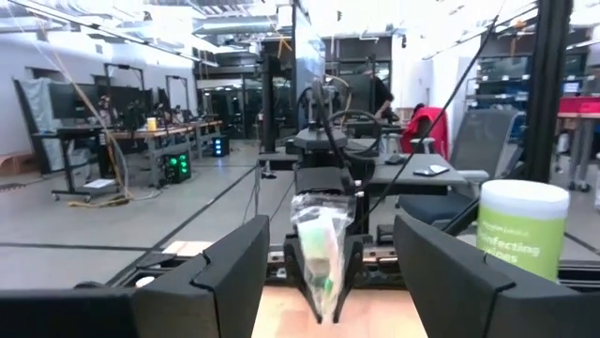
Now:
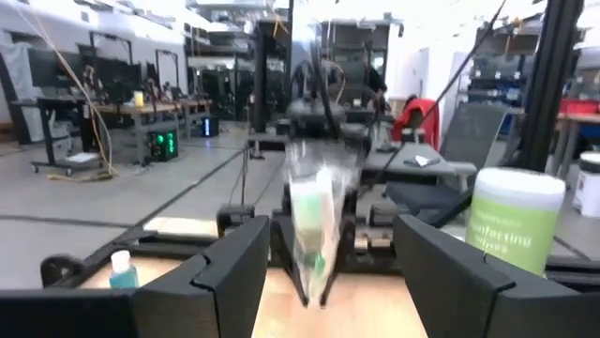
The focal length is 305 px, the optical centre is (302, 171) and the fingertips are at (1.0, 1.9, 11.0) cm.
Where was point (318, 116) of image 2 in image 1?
[323, 144]
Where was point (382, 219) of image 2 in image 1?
[388, 238]
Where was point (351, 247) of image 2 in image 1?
[360, 265]
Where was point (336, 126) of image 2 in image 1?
[339, 151]
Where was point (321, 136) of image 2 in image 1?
[326, 161]
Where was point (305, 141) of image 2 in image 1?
[311, 169]
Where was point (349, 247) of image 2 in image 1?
[358, 265]
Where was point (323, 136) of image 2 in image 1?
[329, 162]
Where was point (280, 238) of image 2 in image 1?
[293, 259]
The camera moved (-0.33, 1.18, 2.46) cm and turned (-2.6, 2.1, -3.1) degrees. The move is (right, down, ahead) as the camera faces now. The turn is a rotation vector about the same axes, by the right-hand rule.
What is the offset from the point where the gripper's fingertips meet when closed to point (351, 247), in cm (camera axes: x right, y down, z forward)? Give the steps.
In image 1: (360, 265)
Lens distortion: small
Corrected for the turn = (360, 265) rotated by (2.6, -2.1, 3.1) degrees = (343, 252)
Parallax in x = 343 - 351 = -8 px, too small to triangulate
Depth by eye ≈ 28.5 cm
Right of the camera = (x - centre x) * depth / focal length = (351 - 302) * 28.5 / 305 = 4.6 cm
Down from the camera = (y - centre y) * depth / focal length = (247 - 171) * 28.5 / 305 = 7.1 cm
From the fingertips = (right, down, depth) - fingertips = (4.6, 7.1, 28.5) - (1.0, 1.9, 11.0) = (3.6, 5.2, 17.5) cm
If I closed now, would that point be between the fingertips? no
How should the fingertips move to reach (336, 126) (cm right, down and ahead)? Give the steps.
In image 1: (339, 151)
Lens distortion: small
Corrected for the turn = (339, 151) rotated by (2.6, -2.1, 3.1) degrees = (329, 139)
Parallax in y = 139 - 126 = 13 px
Pixels from centre = 139 - 171 = -32 px
Depth = (focal length * move down - pixels from centre * move ahead) / parallax = (305 * 1.18 - (-32) * 2.46) / 13 = (359.9 - (-78.72)) / 13 = 438.62 / 13 = 33.7 cm
Right of the camera = (x - centre x) * depth / focal length = (336 - 302) * 33.7 / 305 = 3.8 cm
Down from the camera = (y - centre y) * depth / focal length = (126 - 171) * 33.7 / 305 = -5.0 cm
From the fingertips = (right, down, depth) - fingertips = (3.8, -5.0, 33.7) - (1.0, 1.9, 11.0) = (2.8, -6.9, 22.7) cm
If I closed now, would that point be between the fingertips? no
